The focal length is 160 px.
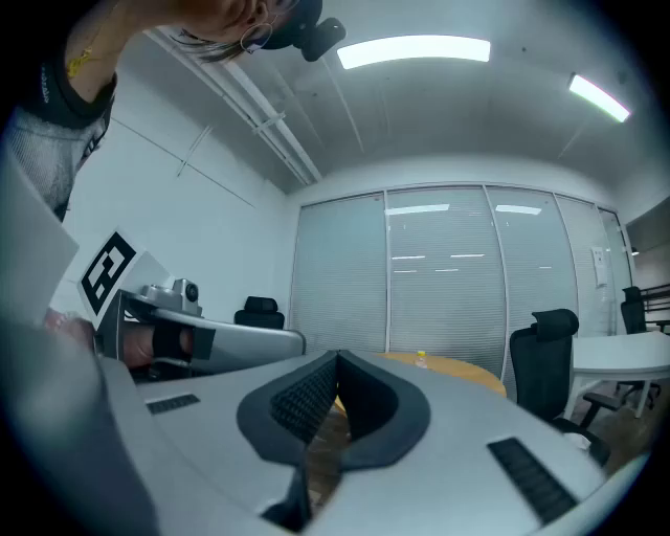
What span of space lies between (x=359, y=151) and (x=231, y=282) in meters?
2.35

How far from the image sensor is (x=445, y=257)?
1293 mm

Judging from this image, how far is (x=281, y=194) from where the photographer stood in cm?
213.9

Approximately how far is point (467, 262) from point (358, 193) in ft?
4.51

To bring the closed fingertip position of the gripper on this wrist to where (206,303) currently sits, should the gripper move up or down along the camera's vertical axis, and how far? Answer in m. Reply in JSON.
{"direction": "down", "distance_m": 0.267}

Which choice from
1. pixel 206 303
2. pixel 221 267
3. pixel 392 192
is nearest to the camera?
pixel 206 303

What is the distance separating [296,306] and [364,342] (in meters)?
0.86

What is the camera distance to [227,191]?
1.39 meters

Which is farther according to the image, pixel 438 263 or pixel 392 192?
pixel 392 192

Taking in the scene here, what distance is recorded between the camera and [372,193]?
171.6 cm

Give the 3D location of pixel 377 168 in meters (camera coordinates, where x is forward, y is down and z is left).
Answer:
(1.784, -1.264, -0.525)

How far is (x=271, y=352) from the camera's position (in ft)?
0.32

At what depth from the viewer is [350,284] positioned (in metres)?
1.60

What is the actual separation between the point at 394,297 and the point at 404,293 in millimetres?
104

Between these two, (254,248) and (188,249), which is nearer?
(188,249)

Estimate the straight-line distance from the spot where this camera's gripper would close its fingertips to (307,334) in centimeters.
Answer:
171.9

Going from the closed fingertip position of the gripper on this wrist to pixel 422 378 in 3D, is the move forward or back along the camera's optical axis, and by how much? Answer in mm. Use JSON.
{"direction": "back", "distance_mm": 42}

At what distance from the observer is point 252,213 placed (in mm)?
1694

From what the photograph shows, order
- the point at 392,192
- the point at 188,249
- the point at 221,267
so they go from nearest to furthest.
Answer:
the point at 188,249 → the point at 221,267 → the point at 392,192

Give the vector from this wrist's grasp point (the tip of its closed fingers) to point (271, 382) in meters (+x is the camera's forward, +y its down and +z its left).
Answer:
(-0.043, 0.003, 0.024)

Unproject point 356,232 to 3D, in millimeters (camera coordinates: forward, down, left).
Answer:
(1700, -378, -224)

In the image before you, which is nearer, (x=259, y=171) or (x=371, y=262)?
(x=371, y=262)

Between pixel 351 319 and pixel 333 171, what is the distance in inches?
77.63

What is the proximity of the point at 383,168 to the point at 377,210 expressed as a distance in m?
0.65

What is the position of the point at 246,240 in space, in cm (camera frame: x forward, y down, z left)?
(161.5, -30.3, 99.6)

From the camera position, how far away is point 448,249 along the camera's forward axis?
129.4cm

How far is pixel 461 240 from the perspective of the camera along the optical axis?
1.26 metres
